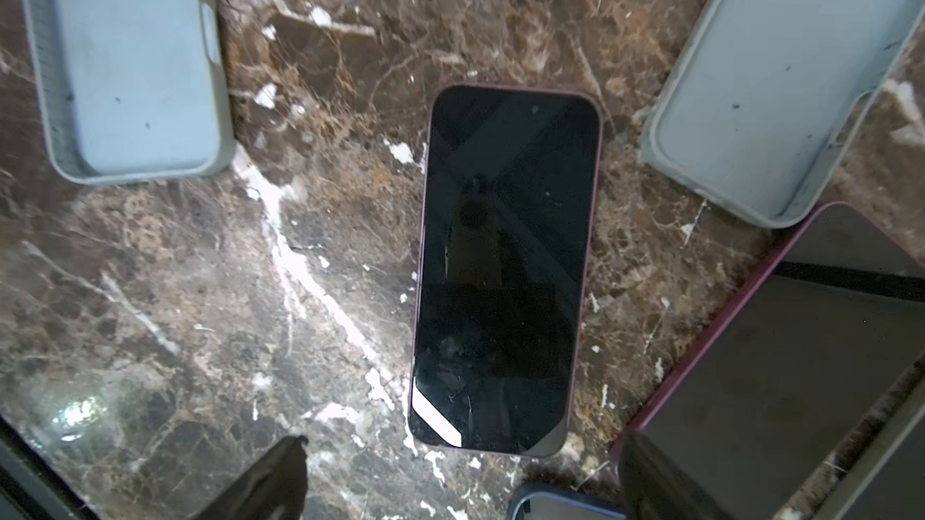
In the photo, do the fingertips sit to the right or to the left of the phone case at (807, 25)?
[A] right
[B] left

B

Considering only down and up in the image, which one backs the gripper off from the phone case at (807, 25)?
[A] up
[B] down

B

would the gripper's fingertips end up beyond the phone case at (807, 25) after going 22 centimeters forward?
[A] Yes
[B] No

A

